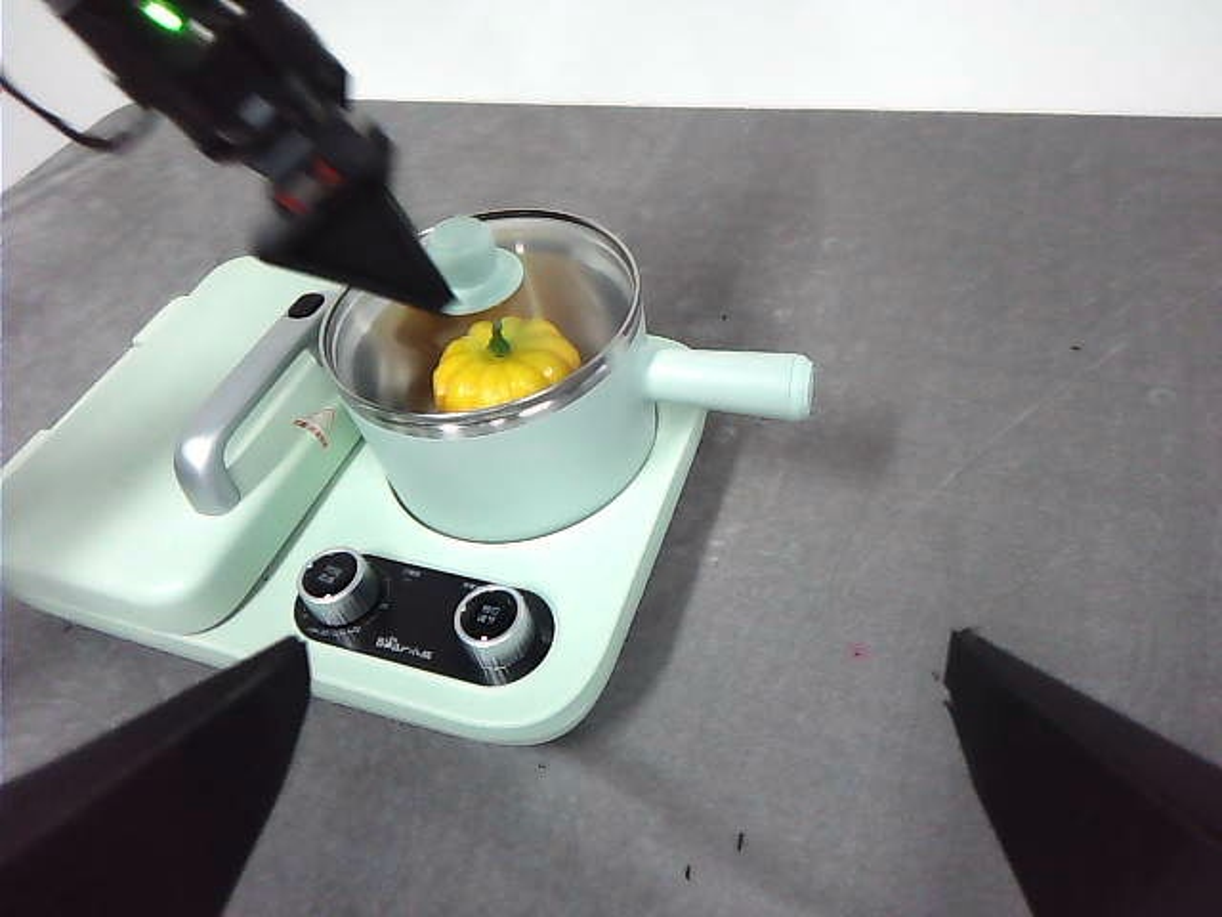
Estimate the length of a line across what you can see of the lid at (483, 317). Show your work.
Actual size ≈ 9.6 cm
Opposite edges: (432, 230), (538, 412)
Apparent size = √((538 - 432)² + (412 - 230)²) = 211 px
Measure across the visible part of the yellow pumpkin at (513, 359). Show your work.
Actual size ≈ 7.7 cm
Opposite edges: (433, 372), (575, 349)
Apparent size = √((575 - 433)² + (372 - 349)²) = 144 px
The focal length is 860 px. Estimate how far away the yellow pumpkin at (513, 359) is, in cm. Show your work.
Depth = focal length × actual size / apparent size = 860 × 7.7 / 144 = 46.0 cm
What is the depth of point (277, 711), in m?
0.113
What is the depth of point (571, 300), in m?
0.451
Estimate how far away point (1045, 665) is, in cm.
41.3
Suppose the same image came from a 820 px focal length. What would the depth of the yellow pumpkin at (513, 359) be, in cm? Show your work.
Depth = focal length × actual size / apparent size = 820 × 7.7 / 144 = 43.8 cm
